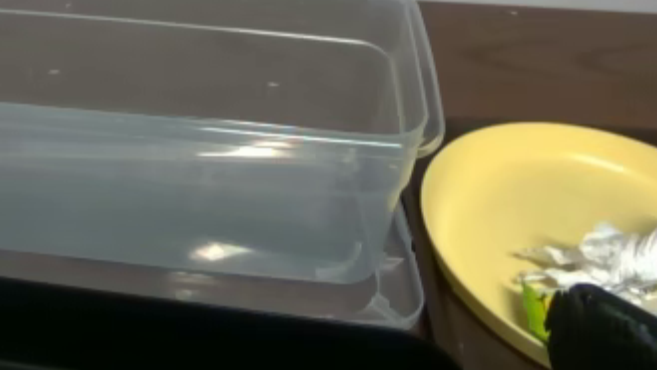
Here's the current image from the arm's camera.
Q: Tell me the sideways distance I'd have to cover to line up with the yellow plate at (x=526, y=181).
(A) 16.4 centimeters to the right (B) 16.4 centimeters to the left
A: (A) 16.4 centimeters to the right
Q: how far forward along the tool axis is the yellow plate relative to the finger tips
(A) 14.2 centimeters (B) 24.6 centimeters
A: (B) 24.6 centimeters
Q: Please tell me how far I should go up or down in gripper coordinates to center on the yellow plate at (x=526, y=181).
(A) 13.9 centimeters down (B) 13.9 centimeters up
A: (A) 13.9 centimeters down
